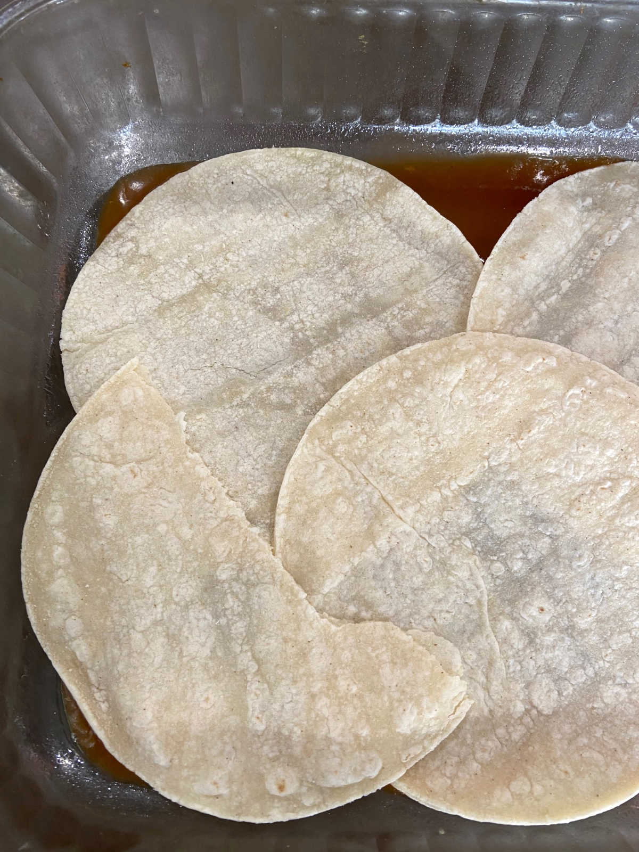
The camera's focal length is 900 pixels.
Input: Can you tell how far pixel (466, 24) is from the camera? In centimeters, please. Round it.
Output: About 33 cm
Input: What's the distance from my viewpoint to the round corn tortilla at (210, 632)? In centimeters, please. Round it.
Output: About 28 cm
Input: How far from the camera would you say pixel (499, 532) is? In centimeters, please. Round it.
Output: About 28 cm
Input: The round corn tortilla at (210, 632) is how far from pixel (499, 532)? In centimeters, please. Round it.
Output: About 10 cm
